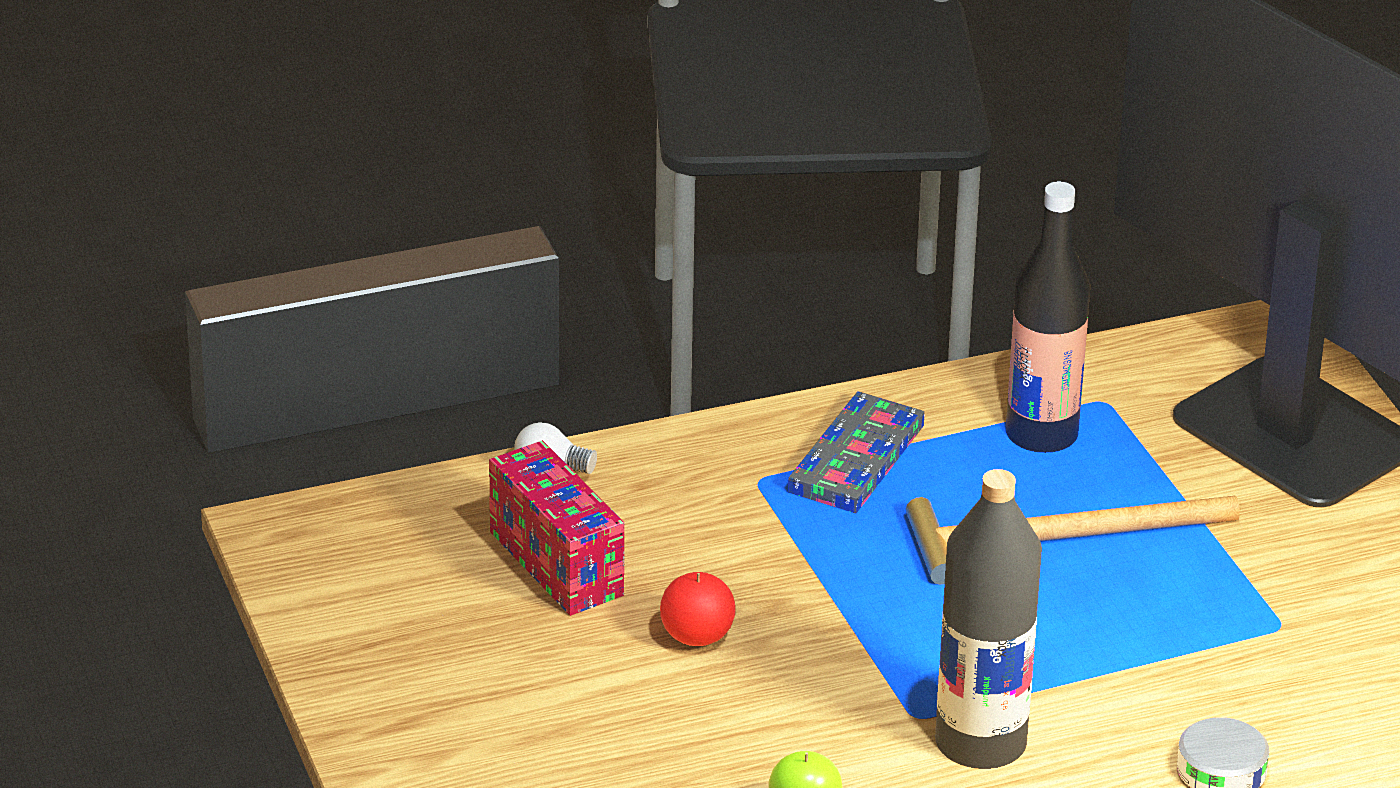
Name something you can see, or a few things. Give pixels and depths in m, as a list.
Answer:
- hammer [1074, 523]: 4.574 m
- box [557, 527]: 4.440 m

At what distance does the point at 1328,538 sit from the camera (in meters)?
4.598

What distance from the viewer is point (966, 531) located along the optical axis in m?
4.175

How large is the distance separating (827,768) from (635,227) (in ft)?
8.354

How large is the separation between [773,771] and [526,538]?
0.429 m

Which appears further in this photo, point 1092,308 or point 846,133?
point 1092,308

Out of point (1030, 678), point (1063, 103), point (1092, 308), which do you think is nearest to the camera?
point (1030, 678)

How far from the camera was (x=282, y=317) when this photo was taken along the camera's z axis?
6.122 m

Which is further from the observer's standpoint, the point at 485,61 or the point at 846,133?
the point at 485,61

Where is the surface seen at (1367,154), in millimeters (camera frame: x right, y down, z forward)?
(659, -236, 4486)

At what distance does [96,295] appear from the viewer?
6.514 meters

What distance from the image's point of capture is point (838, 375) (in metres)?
6.385

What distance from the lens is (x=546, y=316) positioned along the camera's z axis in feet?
20.584

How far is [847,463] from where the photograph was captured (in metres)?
4.651

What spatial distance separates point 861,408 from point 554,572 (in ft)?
1.416

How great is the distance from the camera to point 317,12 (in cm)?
715.0

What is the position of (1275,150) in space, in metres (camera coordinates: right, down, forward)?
(0.581, -0.246, 4.587)

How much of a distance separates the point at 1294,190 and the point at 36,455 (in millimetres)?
2228
